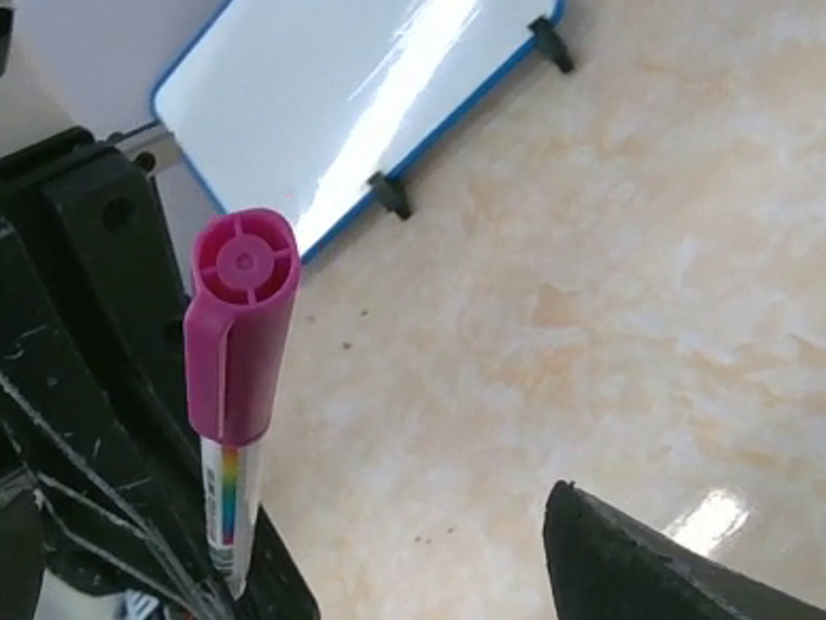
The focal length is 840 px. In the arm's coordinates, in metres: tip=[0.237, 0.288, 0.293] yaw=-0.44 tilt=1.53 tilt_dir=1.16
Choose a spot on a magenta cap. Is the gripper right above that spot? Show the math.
Magenta cap: pixel (245, 257)
Going straight down, the gripper lands at: (297, 504)
Offset right in the picture ≈ 0.041 m (measured in the arm's xy plane; from this camera angle, the point appears left of the landing spot)
Offset up in the picture ≈ -0.007 m (measured in the arm's xy plane; from this camera angle, the point appears above the landing spot)
Picture right, in the arm's axes = (cos(yaw), sin(yaw)) = (cos(-0.44), sin(-0.44)) = (0.905, -0.426)
Picture up, in the arm's axes = (-sin(yaw), cos(yaw)) = (0.426, 0.905)
Move = offset right × picture right + offset up × picture up = 0.041 × (0.905, -0.426) + (-0.007) × (0.426, 0.905) = (0.034, -0.024) m
Target = tip + move = (0.237, 0.288) + (0.034, -0.024) = (0.271, 0.264) m
Length of the move = √(0.034² + (-0.024)²) = 0.042 m
Lined up (within 0.02 m)? 0.042 ≥ 0.02, so no
